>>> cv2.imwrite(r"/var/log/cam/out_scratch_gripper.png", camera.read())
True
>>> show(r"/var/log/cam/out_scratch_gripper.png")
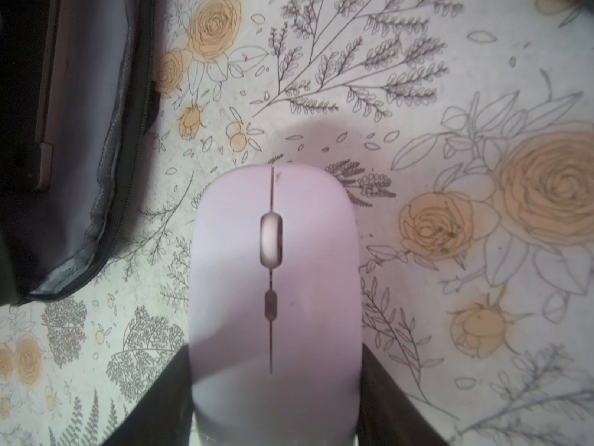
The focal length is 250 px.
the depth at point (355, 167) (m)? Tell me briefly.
Approximately 0.123 metres.

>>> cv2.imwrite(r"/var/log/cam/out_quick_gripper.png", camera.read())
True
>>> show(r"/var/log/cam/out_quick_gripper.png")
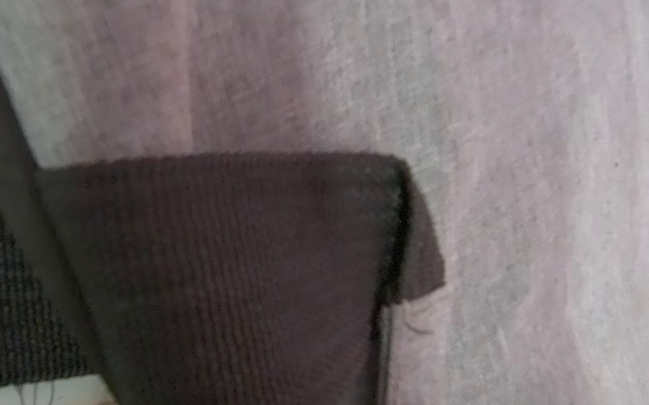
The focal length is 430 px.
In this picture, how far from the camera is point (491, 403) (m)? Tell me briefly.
0.119 metres from the camera.

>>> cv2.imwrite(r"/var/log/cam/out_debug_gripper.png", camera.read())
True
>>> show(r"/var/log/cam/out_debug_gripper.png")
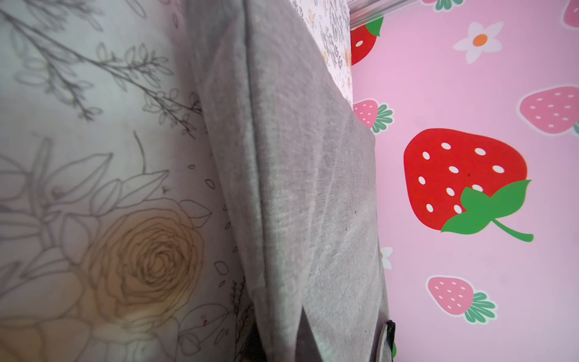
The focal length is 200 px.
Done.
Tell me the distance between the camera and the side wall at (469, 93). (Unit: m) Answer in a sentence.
The side wall at (469, 93) sits about 0.354 metres away.

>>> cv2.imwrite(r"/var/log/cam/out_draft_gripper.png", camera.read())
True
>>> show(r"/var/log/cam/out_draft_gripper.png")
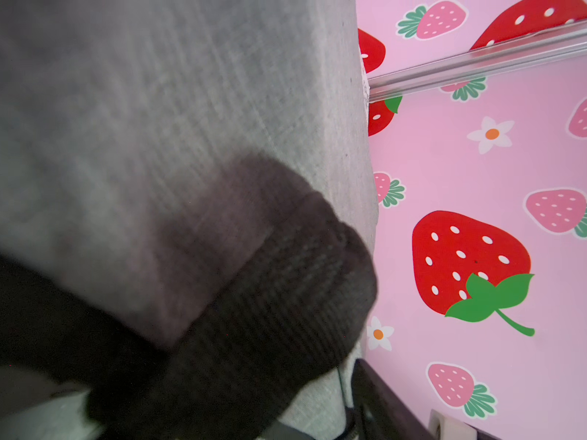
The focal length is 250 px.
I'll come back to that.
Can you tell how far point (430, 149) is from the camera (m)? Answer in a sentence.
The depth is 0.518 metres.

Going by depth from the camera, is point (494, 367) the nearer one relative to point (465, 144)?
Yes

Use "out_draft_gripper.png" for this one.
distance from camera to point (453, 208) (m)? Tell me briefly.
Looks like 0.487 metres.

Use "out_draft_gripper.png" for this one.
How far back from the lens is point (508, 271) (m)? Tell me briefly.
0.442 metres, roughly.

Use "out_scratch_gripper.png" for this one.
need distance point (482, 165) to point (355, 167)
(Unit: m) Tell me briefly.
About 0.049 metres, straight-line.

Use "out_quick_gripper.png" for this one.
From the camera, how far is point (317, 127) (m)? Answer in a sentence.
It's roughly 0.083 metres from the lens.

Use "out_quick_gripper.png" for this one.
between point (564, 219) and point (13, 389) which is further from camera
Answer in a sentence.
It would be point (564, 219).

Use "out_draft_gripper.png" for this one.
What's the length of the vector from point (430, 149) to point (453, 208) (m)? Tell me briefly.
Roughly 0.118 metres.

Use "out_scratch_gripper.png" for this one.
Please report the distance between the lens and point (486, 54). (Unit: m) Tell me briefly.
Roughly 0.111 metres from the viewpoint.

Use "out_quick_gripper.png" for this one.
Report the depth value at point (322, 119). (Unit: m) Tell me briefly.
Depth: 0.083 metres.

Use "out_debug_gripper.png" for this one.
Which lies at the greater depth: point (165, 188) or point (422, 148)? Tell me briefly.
Point (422, 148), by depth.

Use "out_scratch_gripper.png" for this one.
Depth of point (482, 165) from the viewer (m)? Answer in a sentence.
That's 0.108 metres.

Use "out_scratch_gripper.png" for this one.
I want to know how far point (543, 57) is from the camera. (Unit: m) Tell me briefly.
Roughly 0.105 metres.

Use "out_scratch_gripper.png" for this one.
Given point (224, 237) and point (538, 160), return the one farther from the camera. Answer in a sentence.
The more distant is point (538, 160).

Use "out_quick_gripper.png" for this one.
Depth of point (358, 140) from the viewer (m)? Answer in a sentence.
That's 0.088 metres.

